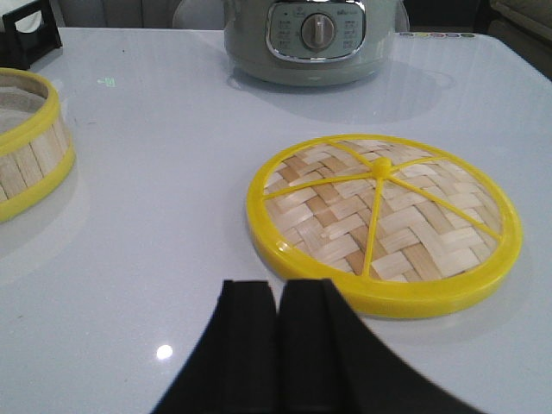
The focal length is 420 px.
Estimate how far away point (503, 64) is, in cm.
67.7
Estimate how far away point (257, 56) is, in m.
0.554
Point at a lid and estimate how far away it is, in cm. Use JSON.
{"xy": [385, 216], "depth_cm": 31.4}
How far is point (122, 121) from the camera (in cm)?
51.2
